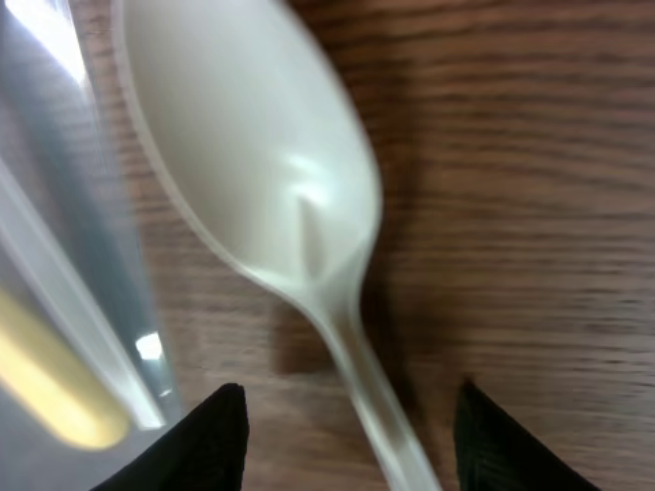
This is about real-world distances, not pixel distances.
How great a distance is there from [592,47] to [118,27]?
83 mm

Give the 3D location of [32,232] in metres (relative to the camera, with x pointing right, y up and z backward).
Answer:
(-0.069, 0.003, -0.106)

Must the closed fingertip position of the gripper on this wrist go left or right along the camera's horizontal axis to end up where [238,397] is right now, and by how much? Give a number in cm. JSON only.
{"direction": "left", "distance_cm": 2.3}

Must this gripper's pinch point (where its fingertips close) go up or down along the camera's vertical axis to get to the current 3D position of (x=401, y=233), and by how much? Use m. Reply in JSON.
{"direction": "up", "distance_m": 0.037}

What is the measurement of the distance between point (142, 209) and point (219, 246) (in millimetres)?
19

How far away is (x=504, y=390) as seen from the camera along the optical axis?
8.9 centimetres

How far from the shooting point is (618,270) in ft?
0.247

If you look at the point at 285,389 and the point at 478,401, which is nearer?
the point at 478,401

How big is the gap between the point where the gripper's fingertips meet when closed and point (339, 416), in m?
0.010

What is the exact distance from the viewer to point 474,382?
0.297 feet

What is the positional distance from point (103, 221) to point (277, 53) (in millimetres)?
55

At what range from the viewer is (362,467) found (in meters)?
0.106

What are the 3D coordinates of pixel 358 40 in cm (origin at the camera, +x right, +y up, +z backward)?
(0.5, 3.4, -7.4)

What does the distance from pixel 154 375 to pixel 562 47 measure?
11.2cm

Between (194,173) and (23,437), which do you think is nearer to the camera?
(194,173)

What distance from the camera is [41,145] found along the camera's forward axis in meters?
0.097

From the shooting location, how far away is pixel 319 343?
9.7 cm

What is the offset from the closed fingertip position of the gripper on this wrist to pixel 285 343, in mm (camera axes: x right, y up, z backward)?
(-14, 13, -4)

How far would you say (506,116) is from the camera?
0.072 metres

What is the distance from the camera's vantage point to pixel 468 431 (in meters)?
0.083

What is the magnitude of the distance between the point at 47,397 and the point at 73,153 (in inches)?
2.24

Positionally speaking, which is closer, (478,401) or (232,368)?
(478,401)

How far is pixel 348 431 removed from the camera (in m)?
0.104

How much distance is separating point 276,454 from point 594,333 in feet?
0.260

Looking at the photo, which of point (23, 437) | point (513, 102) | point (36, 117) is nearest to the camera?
point (513, 102)

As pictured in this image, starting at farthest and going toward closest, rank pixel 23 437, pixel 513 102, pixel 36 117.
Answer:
pixel 23 437, pixel 36 117, pixel 513 102

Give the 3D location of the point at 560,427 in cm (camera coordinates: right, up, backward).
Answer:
(4.8, -3.8, -8.9)
